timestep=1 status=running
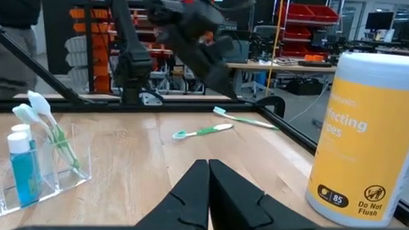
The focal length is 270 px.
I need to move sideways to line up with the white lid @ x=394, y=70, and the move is 21.0 cm right.
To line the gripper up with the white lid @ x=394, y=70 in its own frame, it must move 0.9 cm up.
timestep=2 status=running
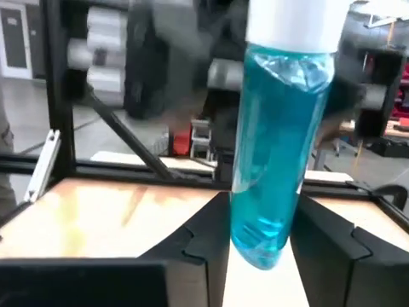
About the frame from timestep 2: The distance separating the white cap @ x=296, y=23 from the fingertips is 6.9 cm.
